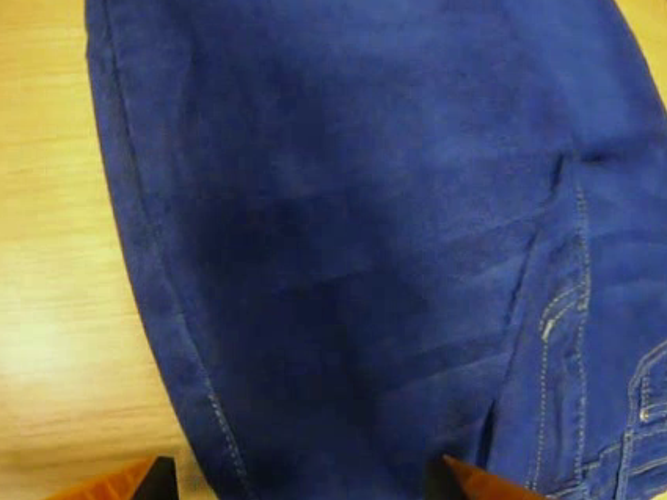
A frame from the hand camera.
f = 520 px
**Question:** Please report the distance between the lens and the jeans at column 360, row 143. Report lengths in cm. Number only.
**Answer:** 18

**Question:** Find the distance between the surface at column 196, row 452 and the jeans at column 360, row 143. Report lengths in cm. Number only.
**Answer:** 13

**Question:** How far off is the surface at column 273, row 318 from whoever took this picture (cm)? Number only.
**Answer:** 16

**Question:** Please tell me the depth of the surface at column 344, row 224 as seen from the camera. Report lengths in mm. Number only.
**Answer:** 171

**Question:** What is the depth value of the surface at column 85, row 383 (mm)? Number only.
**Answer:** 134

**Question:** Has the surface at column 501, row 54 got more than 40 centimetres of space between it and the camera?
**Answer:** nope

